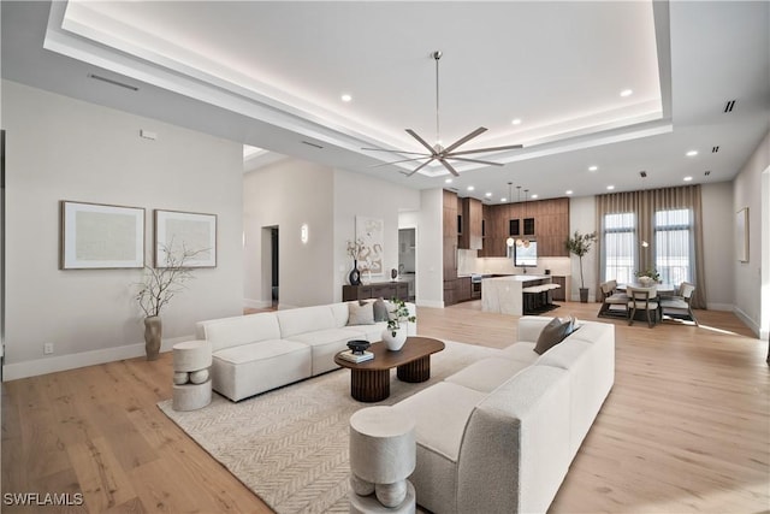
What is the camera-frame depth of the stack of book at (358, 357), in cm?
329.1
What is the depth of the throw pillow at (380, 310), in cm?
497.3
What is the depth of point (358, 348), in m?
3.348
